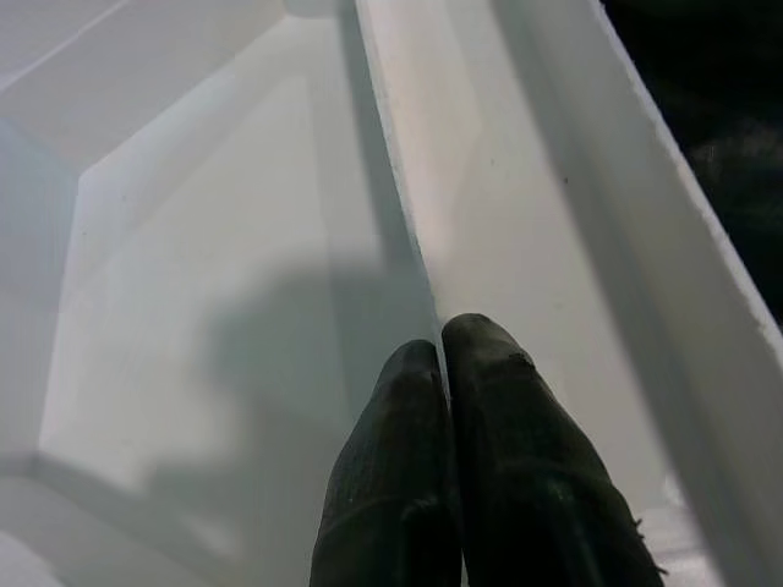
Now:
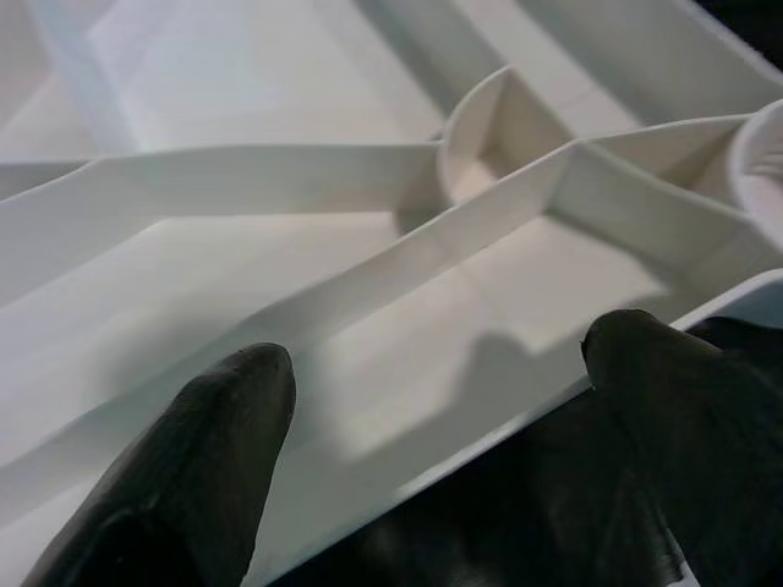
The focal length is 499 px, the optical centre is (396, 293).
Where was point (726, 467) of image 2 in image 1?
on the gripper
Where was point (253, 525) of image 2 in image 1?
on the gripper
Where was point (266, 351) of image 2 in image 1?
on the gripper
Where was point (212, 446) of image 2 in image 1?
on the gripper
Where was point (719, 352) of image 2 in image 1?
on the gripper
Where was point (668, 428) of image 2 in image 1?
on the gripper
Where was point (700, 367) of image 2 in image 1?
on the gripper
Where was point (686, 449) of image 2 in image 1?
on the gripper
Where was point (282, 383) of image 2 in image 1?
on the gripper
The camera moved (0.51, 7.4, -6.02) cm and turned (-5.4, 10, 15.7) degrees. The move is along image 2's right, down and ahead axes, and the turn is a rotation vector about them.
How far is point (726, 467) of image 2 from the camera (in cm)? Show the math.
In image 1: it moves with the camera, so can't triangulate
Depth by eye ≈ 6.3 cm
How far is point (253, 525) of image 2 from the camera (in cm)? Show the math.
In image 1: it moves with the camera, so can't triangulate
Depth by eye ≈ 7.6 cm
